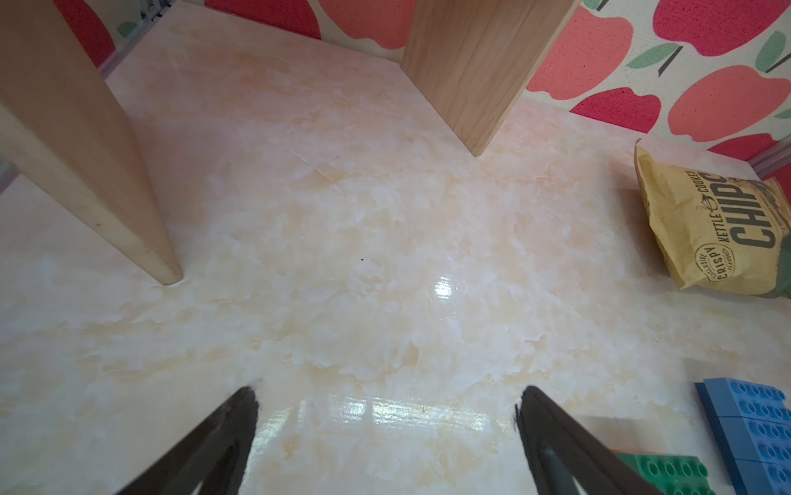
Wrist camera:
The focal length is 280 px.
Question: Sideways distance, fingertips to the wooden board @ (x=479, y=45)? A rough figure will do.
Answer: right 11 cm

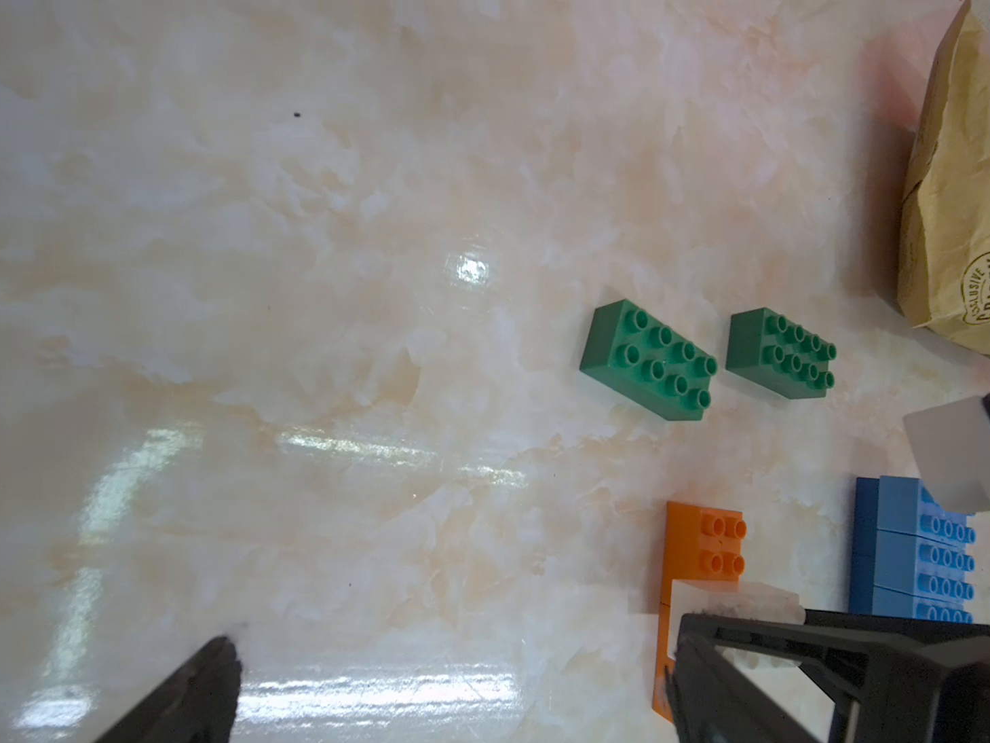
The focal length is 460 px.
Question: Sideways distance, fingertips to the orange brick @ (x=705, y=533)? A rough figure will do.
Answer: right 12 cm

